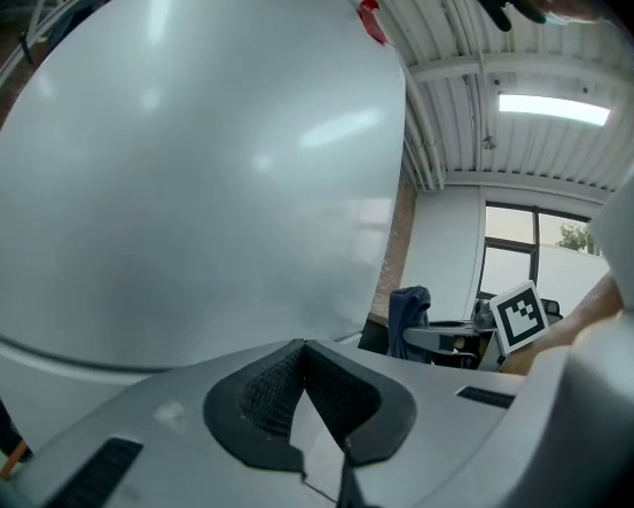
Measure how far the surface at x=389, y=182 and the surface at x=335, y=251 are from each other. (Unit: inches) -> 9.1 in
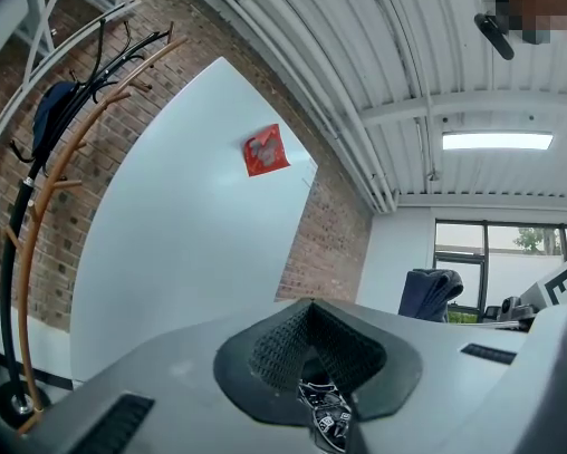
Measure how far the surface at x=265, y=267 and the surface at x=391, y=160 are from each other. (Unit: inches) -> 96.5 in
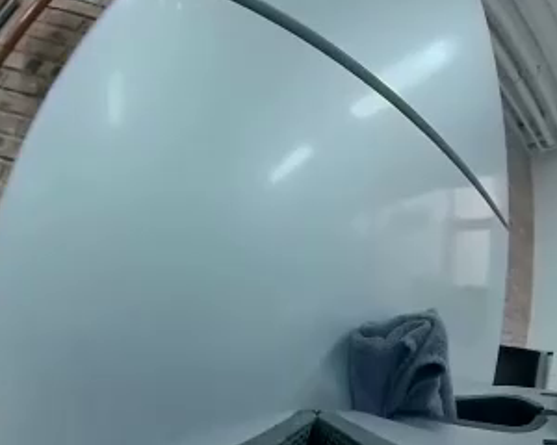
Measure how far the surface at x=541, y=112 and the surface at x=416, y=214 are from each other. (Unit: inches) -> 120.3 in
